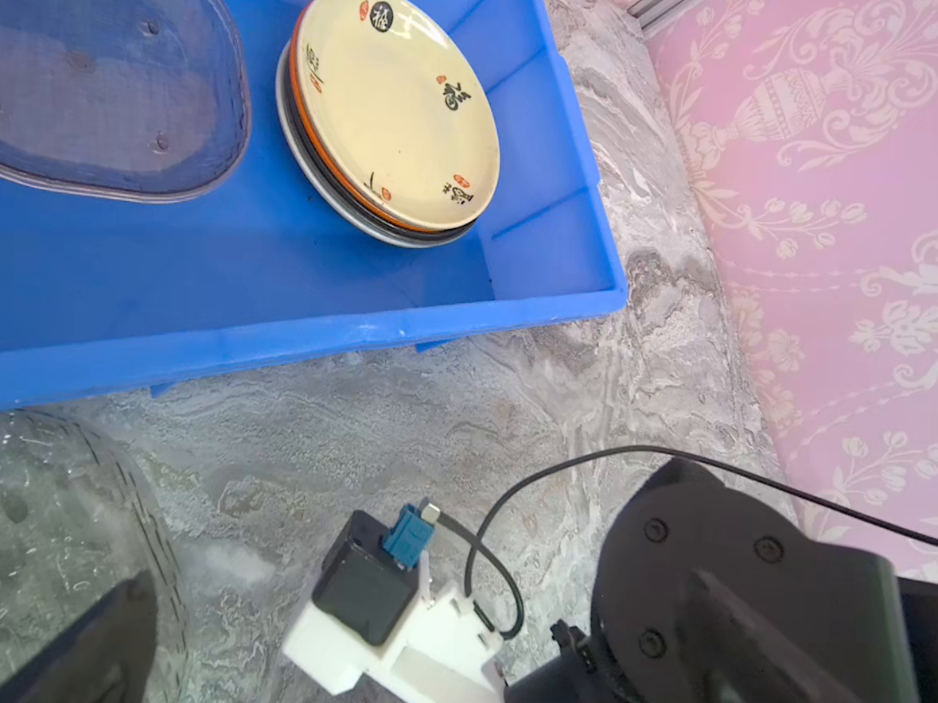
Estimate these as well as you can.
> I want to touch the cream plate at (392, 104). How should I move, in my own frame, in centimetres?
It needs 1.5 centimeters left, 3.7 centimeters up and 29.5 centimeters forward.
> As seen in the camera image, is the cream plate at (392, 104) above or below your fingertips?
The cream plate at (392, 104) appears above the fingertips in the camera image.
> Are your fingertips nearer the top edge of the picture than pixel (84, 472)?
No.
